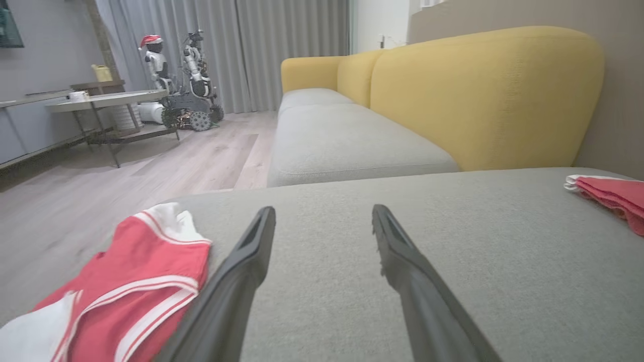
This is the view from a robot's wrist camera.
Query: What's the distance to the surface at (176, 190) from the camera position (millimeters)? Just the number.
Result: 1354
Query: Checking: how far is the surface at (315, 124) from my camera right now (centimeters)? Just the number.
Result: 101.7
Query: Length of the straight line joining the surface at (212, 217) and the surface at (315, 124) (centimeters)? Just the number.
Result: 71.1
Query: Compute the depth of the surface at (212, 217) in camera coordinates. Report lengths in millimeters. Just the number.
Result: 400
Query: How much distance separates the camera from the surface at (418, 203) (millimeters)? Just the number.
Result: 400
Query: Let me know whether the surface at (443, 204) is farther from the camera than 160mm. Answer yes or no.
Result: yes
